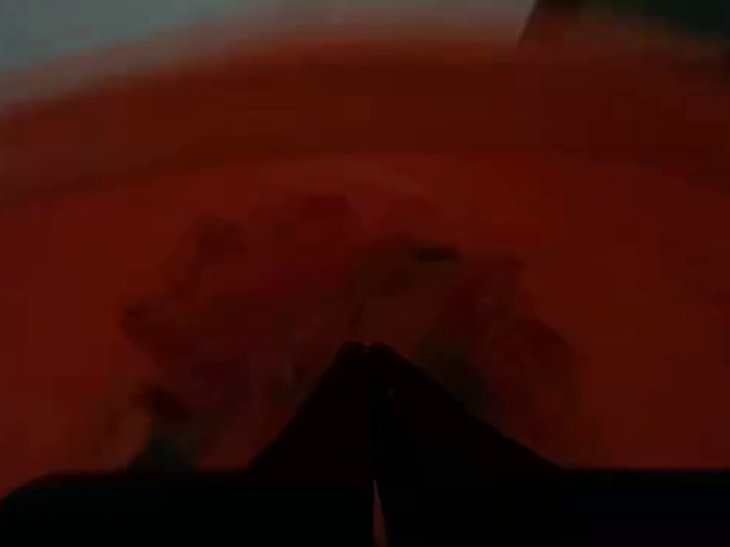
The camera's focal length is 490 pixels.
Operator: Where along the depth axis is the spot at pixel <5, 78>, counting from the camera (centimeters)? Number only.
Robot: 11.3
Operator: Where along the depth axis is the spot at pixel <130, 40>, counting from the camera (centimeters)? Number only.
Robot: 12.2
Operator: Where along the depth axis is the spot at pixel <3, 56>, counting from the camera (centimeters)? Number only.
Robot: 11.2
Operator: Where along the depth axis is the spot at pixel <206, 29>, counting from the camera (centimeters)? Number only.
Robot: 12.9
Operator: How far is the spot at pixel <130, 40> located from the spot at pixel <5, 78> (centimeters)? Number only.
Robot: 3.2
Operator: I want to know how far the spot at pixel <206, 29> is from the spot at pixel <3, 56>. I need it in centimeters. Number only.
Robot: 5.0
